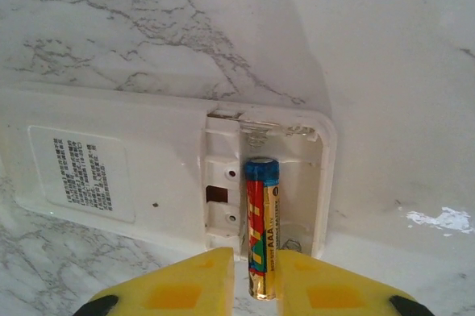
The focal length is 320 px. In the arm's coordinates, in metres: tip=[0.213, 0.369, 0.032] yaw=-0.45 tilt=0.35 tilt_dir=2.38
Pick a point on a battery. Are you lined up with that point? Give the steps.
Battery: at (261, 220)
Spot straight below the gripper: (260, 254)
Error right in the image ≈ 0.000 m
Error up in the image ≈ 0.011 m
Image right, in the arm's axes = (cos(yaw), sin(yaw)) = (cos(-0.45), sin(-0.45)) = (0.900, -0.435)
Image up, in the arm's axes = (-sin(yaw), cos(yaw)) = (0.435, 0.900)
Move = error right × image right + error up × image up = 0.000 × (0.900, -0.435) + 0.011 × (0.435, 0.900) = (0.005, 0.010) m
New position = tip + move = (0.213, 0.369) + (0.005, 0.010) = (0.218, 0.379) m
Length of the move = √(0.005² + 0.010²) = 0.011 m
Lined up (within 0.02 m)? 0.011 < 0.02, so yes
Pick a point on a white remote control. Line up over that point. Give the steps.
White remote control: at (132, 168)
Spot straight below the gripper: (260, 254)
Error right in the image ≈ -0.042 m
Error up in the image ≈ 0.023 m
Image right, in the arm's axes = (cos(yaw), sin(yaw)) = (cos(-0.45), sin(-0.45)) = (0.900, -0.435)
Image up, in the arm's axes = (-sin(yaw), cos(yaw)) = (0.435, 0.900)
Move = error right × image right + error up × image up = -0.042 × (0.900, -0.435) + 0.023 × (0.435, 0.900) = (-0.028, 0.039) m
New position = tip + move = (0.213, 0.369) + (-0.028, 0.039) = (0.185, 0.408) m
Length of the move = √((-0.028)² + 0.039²) = 0.048 m
Lined up before the move (within 0.02 m)? 0.048 ≥ 0.02, so no
